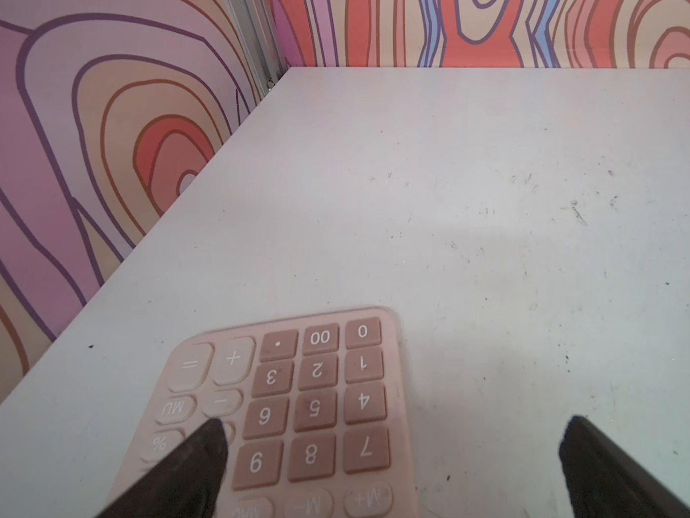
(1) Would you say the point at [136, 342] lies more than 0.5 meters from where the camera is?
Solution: no
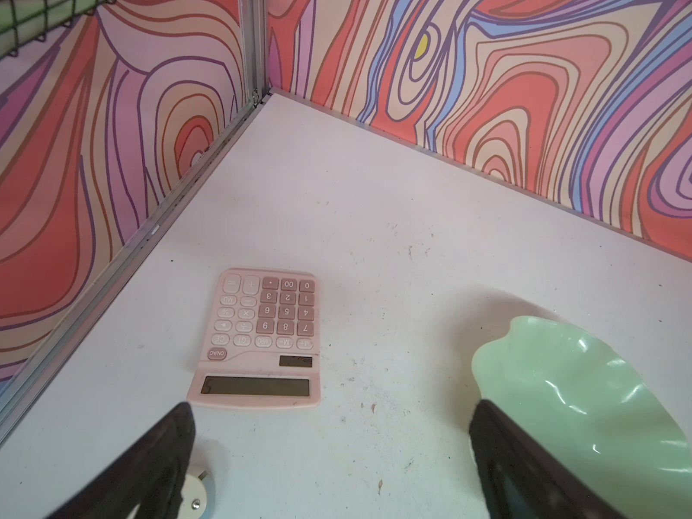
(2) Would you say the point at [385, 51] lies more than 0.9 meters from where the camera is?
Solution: no
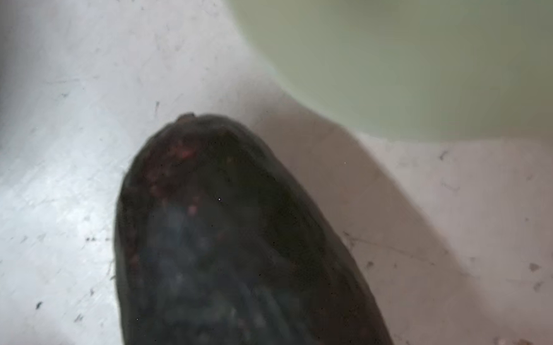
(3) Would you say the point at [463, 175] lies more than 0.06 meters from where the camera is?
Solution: yes
